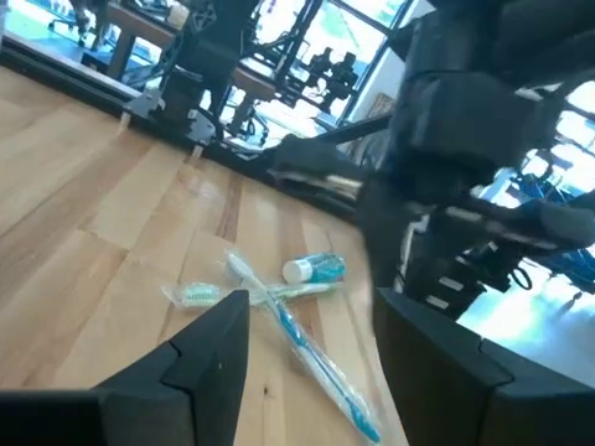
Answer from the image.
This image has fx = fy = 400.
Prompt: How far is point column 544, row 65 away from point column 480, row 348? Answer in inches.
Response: about 8.1 inches

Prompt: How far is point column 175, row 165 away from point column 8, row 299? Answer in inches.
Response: about 12.3 inches

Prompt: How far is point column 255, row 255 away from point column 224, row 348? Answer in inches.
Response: about 13.4 inches

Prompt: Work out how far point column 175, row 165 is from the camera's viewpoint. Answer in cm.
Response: about 51.1 centimetres

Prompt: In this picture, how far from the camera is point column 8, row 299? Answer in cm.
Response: about 22.3 centimetres

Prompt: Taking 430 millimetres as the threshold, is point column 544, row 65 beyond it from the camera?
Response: no

